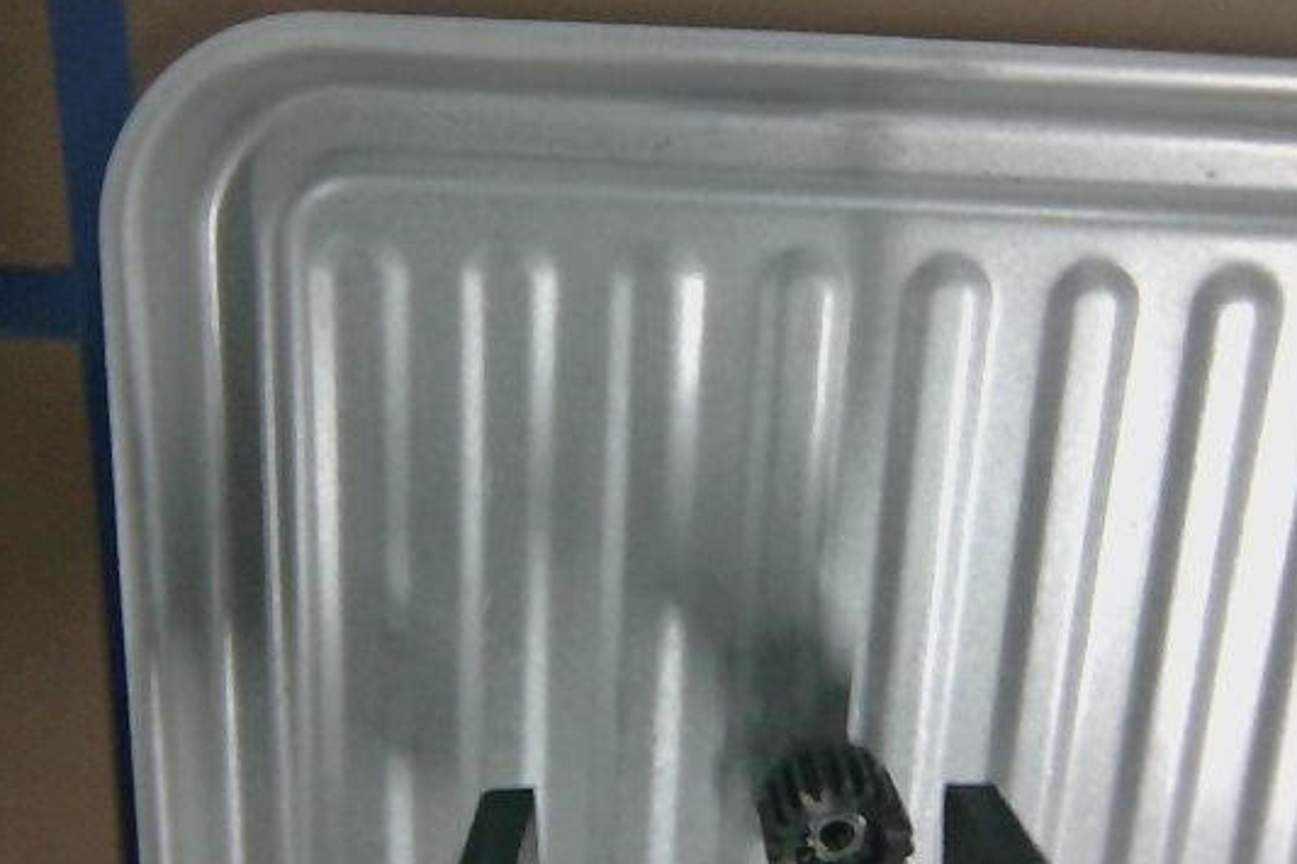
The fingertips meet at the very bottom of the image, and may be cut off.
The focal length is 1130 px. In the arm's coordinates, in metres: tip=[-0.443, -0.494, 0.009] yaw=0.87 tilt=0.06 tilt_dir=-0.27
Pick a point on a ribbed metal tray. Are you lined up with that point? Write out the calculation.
Ribbed metal tray: at (188, 341)
Where the gripper would land: (727, 786)
Gap right in the picture ≈ -0.074 m
Gap up in the picture ≈ 0.072 m
Picture right, in the arm's axes = (cos(yaw), sin(yaw)) = (cos(0.87), sin(0.87)) = (0.645, 0.764)
Picture up, in the arm's axes = (-sin(yaw), cos(yaw)) = (-0.764, 0.645)
Move = gap right × picture right + gap up × picture up = -0.074 × (0.645, 0.764) + 0.072 × (-0.764, 0.645) = (-0.103, -0.010) m
Target = tip + move = (-0.443, -0.494) + (-0.103, -0.010) = (-0.546, -0.504) m
Length of the move = √((-0.103)² + (-0.010)²) = 0.103 m
Lined up (within 0.02 m)? 0.103 ≥ 0.02, so no
